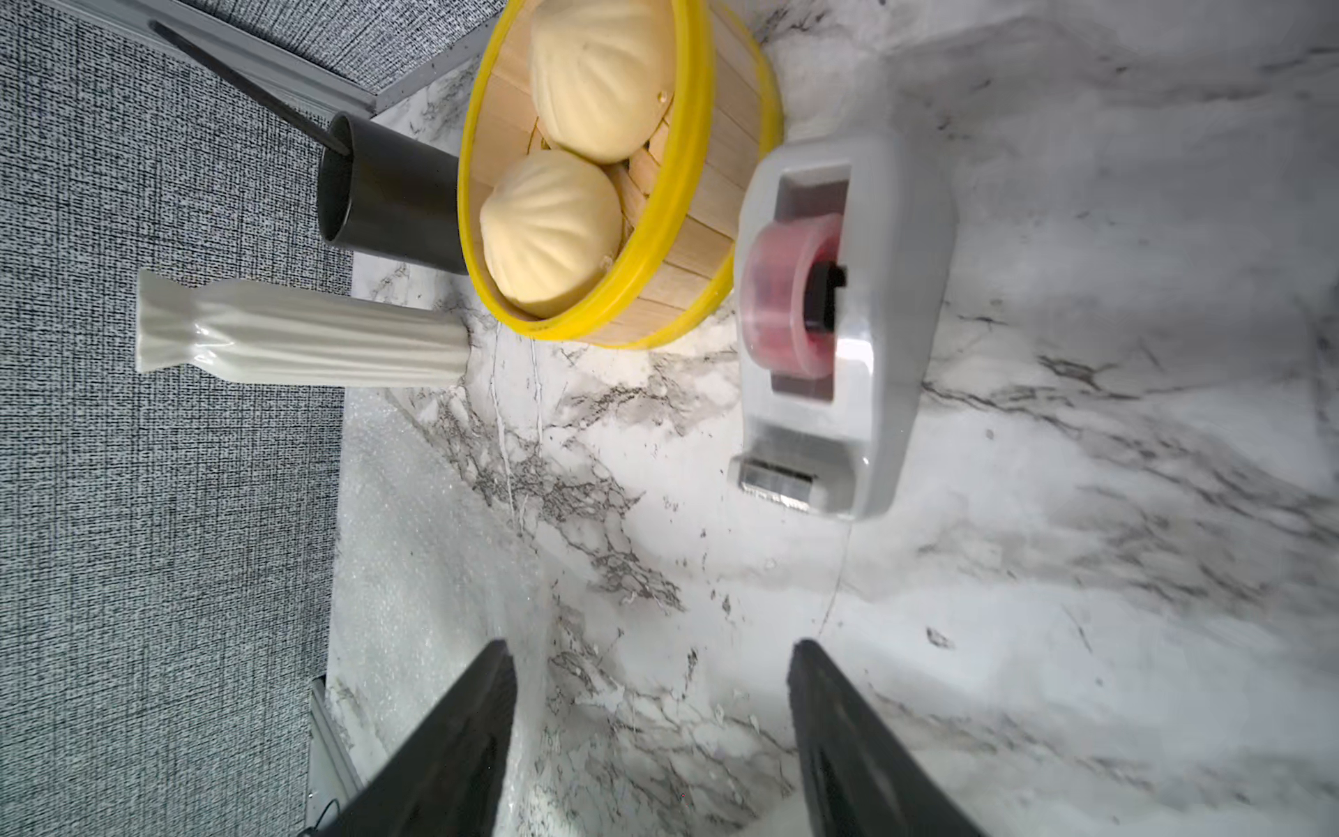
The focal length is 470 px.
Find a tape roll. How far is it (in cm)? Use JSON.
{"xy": [792, 350], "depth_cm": 14.0}
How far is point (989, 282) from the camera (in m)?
0.150
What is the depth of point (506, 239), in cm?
21.0
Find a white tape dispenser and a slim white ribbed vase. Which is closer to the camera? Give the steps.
White tape dispenser: at (848, 219), depth ≈ 13.3 cm
Slim white ribbed vase: at (258, 333), depth ≈ 27.7 cm
Compare the depths: 13.3 < 27.7
Closer to the camera: white tape dispenser
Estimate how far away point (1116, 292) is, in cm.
13.1
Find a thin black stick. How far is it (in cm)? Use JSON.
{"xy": [332, 144], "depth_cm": 26.6}
